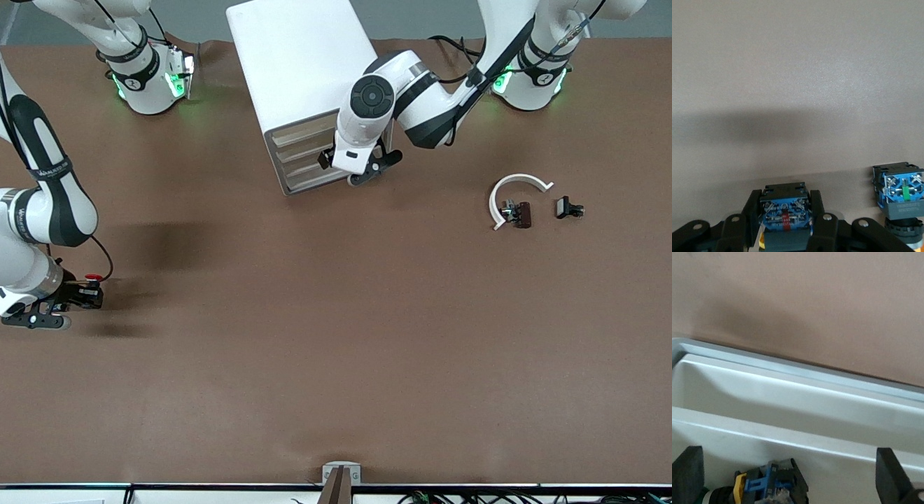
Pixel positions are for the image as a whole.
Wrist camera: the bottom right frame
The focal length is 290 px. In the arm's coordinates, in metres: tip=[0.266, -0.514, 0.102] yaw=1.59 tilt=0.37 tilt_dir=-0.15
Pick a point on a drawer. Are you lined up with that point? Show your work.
Drawer: at (813, 394)
Going straight down, the gripper lands at: (793, 440)
Gap right in the image ~ 0.010 m
Gap up in the image ~ -0.009 m, after correcting for the viewing angle (in raw pixels, the point is above the landing spot)
Image right, in the arm's axes = (cos(yaw), sin(yaw)) = (cos(1.59), sin(1.59)) = (-0.019, 1.000)
Image up, in the arm's axes = (-sin(yaw), cos(yaw)) = (-1.000, -0.019)
Move = gap right * image right + gap up * image up = 0.010 * (-0.019, 1.000) + (-0.009) * (-1.000, -0.019) = (0.009, 0.010) m
Target = tip + move = (0.266, -0.514) + (0.009, 0.010) = (0.275, -0.504) m
Length of the move = sqrt(0.009**2 + 0.010**2) = 0.013 m
Lined up (within 0.02 m)? 0.013 < 0.02, so yes
